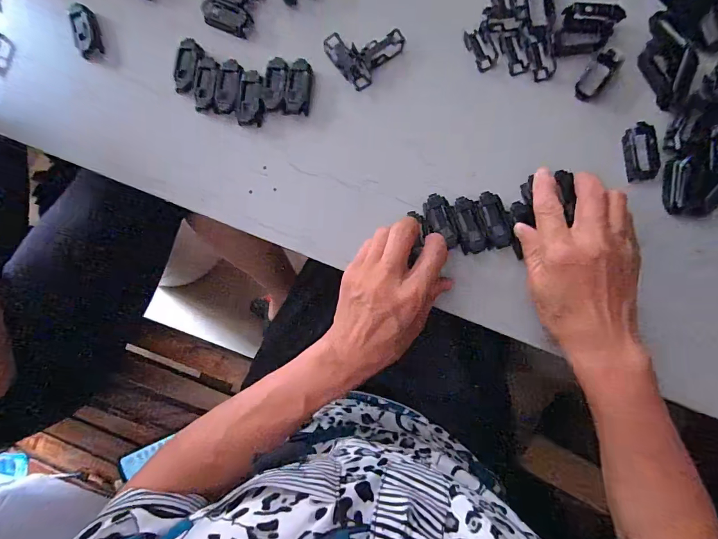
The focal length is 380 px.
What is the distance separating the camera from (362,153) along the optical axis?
0.362 m

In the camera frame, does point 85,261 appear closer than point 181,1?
No

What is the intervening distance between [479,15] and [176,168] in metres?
0.314

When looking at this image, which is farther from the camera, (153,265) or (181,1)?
(153,265)

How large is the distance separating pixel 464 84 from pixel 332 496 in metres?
0.353

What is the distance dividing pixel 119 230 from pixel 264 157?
33.6 centimetres

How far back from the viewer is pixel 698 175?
32.6 cm

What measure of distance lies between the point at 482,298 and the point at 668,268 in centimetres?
16.7

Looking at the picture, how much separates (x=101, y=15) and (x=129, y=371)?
492 millimetres

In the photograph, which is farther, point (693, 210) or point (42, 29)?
point (42, 29)

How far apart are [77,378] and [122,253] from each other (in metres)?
0.195

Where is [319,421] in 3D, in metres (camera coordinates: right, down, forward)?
(-0.041, 0.158, 0.389)

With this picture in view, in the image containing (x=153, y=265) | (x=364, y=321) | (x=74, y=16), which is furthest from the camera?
(x=153, y=265)

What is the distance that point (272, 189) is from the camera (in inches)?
14.10

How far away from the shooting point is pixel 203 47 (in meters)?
0.363

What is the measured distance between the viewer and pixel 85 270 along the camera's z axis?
1.751 feet

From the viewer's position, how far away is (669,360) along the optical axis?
0.346 metres

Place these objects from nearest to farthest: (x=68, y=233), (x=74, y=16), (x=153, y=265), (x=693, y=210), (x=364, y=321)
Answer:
(x=364, y=321) < (x=693, y=210) < (x=74, y=16) < (x=68, y=233) < (x=153, y=265)

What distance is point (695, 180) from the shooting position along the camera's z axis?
327 millimetres

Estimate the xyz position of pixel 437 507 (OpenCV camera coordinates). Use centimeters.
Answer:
(4.8, 14.6, 23.0)

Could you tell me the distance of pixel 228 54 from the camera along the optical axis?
1.185ft

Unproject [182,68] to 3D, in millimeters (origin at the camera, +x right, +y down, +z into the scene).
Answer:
(-169, -192, 360)

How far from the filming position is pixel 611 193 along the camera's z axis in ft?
0.950
